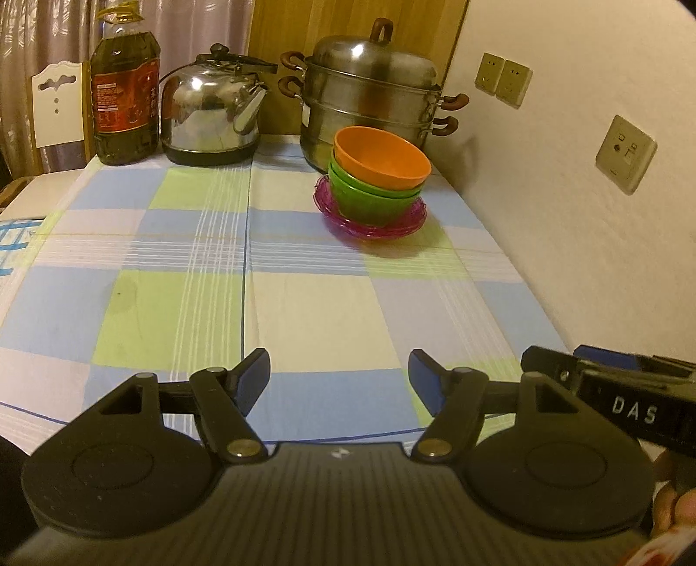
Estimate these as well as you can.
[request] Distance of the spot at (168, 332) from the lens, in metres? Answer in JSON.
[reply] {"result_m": 0.333}
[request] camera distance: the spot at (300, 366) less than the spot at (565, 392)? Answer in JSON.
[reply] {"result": false}
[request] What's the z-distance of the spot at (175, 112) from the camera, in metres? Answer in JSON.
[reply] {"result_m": 0.530}
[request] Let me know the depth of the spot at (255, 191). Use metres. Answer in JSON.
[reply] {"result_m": 0.568}
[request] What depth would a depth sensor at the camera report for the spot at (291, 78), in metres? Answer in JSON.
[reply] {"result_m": 0.627}
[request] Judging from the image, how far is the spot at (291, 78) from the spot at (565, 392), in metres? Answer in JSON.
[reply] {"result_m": 0.753}
